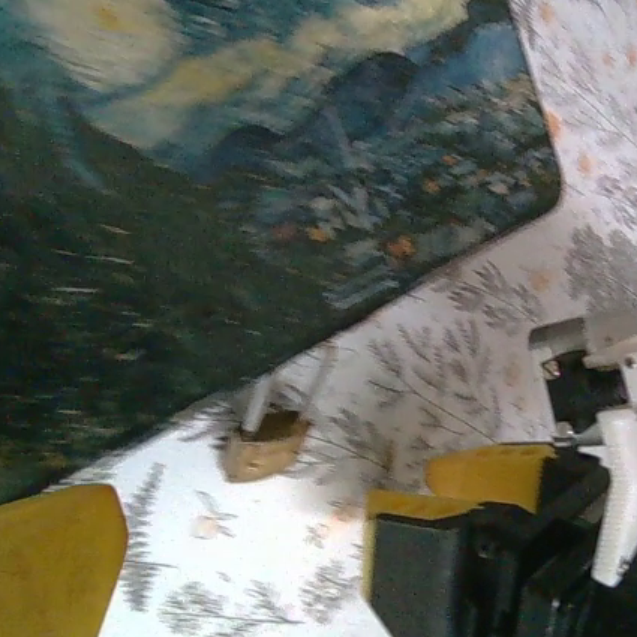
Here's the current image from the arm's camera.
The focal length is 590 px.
Is the tin box near (221, 159) placed to the left of the hand? True or false?
True.
From what you can see on screen, is the padlock near (263, 453) up or down from the tin box near (221, 159)?
down
to bring the padlock near (263, 453) to the tin box near (221, 159), closer to camera or farther from camera?
closer
hand right of the padlock near (263, 453)? True or false?
True.
